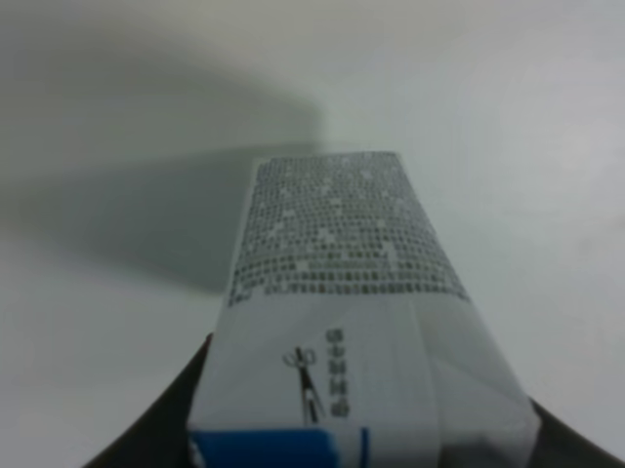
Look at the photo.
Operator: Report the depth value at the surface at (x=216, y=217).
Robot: Roughly 0.190 m
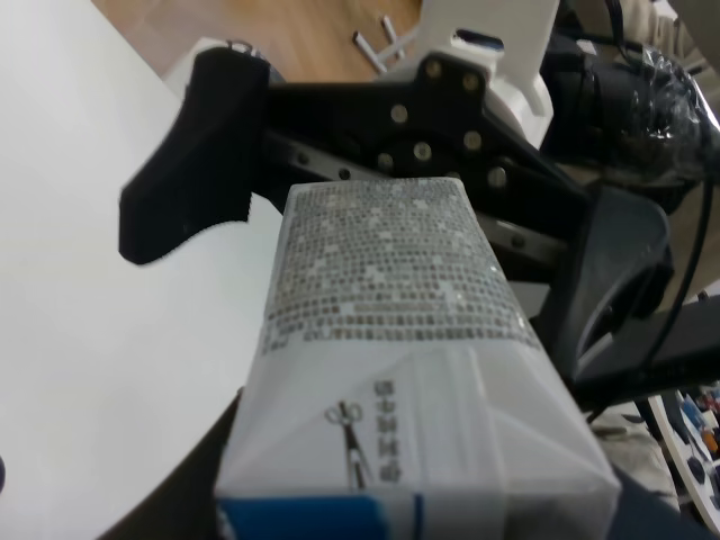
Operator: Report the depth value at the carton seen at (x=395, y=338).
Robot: Roughly 0.091 m
